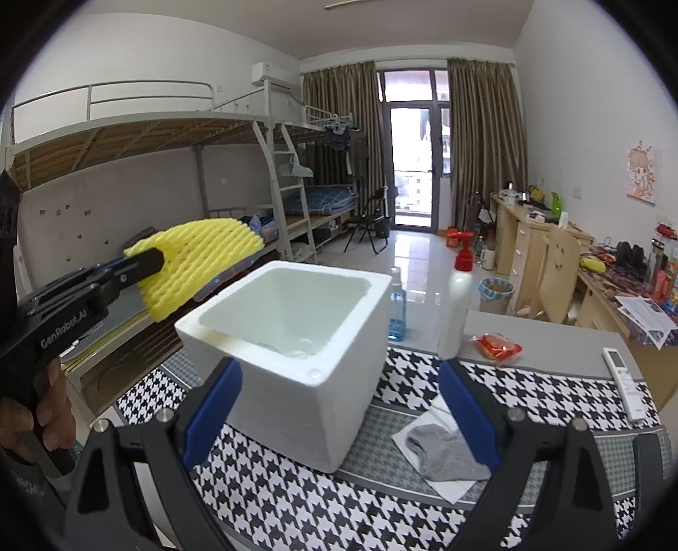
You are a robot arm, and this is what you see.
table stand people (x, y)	table stand people not visible
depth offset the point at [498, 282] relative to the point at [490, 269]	-0.801m
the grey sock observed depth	0.224m
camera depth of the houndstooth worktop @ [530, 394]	0.283m
